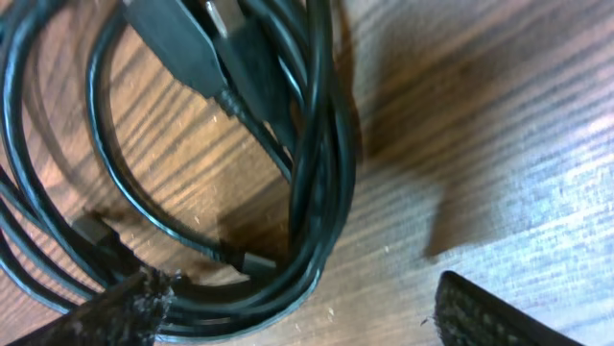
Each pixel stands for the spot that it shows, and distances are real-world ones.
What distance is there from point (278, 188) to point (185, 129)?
0.04 m

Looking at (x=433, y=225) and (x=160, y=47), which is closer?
(x=160, y=47)

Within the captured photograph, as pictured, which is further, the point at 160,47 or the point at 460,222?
the point at 460,222

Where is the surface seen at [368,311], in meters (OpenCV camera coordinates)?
(0.027, 0.058, 0.128)

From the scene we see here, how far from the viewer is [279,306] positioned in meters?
0.11

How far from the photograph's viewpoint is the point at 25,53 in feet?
0.37

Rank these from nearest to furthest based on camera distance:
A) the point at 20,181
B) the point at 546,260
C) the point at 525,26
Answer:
the point at 525,26, the point at 546,260, the point at 20,181

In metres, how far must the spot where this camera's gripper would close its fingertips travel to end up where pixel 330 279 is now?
0.03

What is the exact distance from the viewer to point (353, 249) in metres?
0.12

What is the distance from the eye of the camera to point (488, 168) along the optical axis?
3.57 inches

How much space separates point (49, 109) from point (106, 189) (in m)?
0.04

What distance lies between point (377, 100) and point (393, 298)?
77 mm

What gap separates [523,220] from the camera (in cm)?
9.3

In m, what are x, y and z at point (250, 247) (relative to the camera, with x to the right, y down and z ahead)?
(-0.023, 0.032, 0.132)

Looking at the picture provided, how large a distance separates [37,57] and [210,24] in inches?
4.01

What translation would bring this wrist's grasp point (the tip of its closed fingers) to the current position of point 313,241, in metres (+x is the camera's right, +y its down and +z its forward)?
(0.003, -0.013, 0.002)

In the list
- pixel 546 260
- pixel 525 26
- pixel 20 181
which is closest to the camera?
pixel 525 26

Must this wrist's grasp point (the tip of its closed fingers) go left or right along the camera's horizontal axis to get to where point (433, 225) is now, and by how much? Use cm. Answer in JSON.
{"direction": "right", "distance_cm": 4.3}

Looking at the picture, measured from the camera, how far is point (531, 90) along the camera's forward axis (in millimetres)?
80

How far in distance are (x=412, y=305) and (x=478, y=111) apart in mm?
77

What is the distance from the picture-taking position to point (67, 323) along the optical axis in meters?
0.06

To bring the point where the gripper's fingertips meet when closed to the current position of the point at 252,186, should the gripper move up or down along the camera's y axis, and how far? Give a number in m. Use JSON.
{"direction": "up", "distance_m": 0.029}

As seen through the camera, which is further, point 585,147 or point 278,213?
point 278,213

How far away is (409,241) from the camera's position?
0.356 feet

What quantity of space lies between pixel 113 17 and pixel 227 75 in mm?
62

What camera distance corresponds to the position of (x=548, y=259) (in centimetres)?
9.5

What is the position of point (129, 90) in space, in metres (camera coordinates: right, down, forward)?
(-0.067, -0.031, 0.118)
